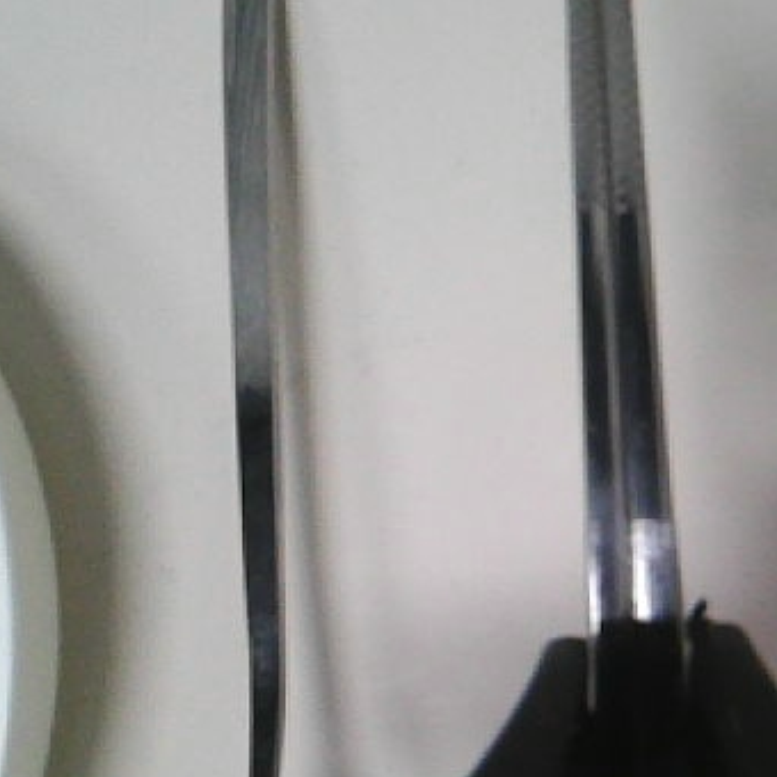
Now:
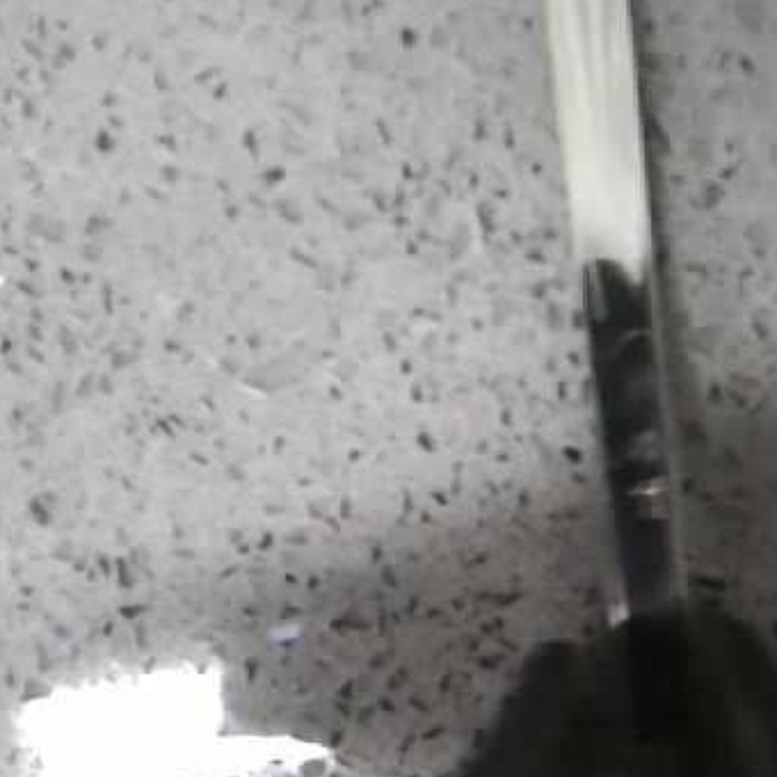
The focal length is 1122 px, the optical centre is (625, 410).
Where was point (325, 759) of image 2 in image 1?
out of view
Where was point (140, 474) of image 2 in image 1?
out of view
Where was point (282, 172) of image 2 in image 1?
out of view
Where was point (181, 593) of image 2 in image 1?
out of view
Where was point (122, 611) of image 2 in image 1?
out of view
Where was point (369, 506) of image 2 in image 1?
out of view
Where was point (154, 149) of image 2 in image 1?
out of view
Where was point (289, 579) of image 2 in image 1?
out of view
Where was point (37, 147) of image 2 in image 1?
out of view
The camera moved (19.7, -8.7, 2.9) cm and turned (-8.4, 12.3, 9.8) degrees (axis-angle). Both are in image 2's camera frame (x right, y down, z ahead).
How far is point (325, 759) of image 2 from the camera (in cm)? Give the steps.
Same point in image 1: out of view, so can't triangulate
Depth by eye ≈ 12.7 cm
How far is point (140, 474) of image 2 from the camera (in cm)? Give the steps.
Same point in image 1: out of view, so can't triangulate
Depth by eye ≈ 12.6 cm
